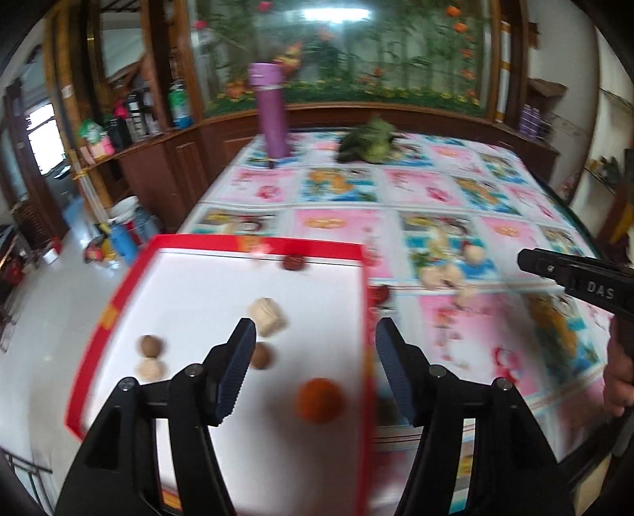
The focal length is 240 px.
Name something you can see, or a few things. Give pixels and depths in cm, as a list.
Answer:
- pale block [267,317]: 19.7 cm
- red-rimmed tray [119,293]: 20.0 cm

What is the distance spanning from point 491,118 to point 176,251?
5.578 ft

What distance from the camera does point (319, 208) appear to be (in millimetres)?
349

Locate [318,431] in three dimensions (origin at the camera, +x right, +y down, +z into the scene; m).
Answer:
(0.003, 0.122, 0.145)

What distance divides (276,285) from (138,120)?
68.49 inches

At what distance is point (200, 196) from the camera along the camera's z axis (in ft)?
4.667

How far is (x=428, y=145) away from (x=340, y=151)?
0.842 feet

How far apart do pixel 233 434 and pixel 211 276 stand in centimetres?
16.6

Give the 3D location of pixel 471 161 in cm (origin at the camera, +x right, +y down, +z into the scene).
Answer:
(38.6, -24.6, 47.1)

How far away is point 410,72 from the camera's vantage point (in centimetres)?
98.4

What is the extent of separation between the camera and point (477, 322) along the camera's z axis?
0.199 meters

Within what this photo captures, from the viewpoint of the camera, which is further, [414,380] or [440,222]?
[440,222]

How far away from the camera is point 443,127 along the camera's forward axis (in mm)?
1081

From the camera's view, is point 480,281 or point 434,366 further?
point 480,281

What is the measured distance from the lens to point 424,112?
1.039 metres

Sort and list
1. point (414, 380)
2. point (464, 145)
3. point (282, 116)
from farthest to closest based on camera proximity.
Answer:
point (464, 145)
point (282, 116)
point (414, 380)

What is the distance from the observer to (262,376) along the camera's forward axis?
0.176 m

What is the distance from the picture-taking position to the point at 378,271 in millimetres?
258
